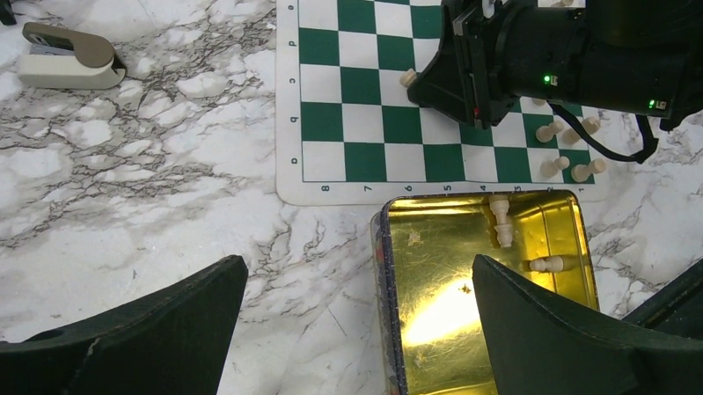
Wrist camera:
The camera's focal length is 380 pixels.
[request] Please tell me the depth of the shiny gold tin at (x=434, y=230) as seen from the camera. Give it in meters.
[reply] 0.339
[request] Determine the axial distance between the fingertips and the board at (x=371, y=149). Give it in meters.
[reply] 0.185
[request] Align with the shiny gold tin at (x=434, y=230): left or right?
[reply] right
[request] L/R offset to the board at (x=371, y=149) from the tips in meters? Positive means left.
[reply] -0.004
